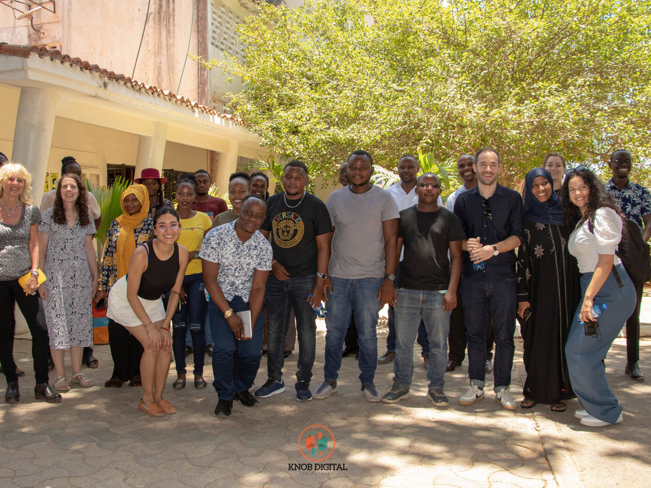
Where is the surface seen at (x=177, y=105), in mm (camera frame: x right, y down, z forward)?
(-2751, -2569, 10104)

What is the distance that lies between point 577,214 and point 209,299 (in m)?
2.96

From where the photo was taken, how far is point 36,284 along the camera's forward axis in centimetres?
441

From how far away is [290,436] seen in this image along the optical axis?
3.78 metres

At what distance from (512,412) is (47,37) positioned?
579 inches

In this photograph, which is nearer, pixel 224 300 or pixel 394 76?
pixel 224 300

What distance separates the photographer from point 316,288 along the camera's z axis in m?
4.46

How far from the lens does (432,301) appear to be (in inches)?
173

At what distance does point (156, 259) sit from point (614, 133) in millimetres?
10052

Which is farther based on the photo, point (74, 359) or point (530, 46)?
point (530, 46)

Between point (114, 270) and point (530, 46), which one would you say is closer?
point (114, 270)

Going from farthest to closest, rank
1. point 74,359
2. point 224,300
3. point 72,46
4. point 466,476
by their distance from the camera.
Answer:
point 72,46, point 74,359, point 224,300, point 466,476

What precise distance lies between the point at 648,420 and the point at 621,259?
1.22m

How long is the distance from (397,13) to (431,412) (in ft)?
34.9

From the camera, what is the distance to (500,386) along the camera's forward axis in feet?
14.5

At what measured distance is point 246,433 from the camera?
3819 mm

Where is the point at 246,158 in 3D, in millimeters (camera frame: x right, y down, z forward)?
(-2371, -2580, 16391)

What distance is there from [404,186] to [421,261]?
161cm

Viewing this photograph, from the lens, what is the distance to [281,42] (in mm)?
14516

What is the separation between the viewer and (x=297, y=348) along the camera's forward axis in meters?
6.80

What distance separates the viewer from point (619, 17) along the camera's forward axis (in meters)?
11.2

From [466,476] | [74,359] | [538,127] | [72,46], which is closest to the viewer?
[466,476]

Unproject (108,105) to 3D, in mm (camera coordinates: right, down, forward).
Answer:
(-3454, -2210, 8649)
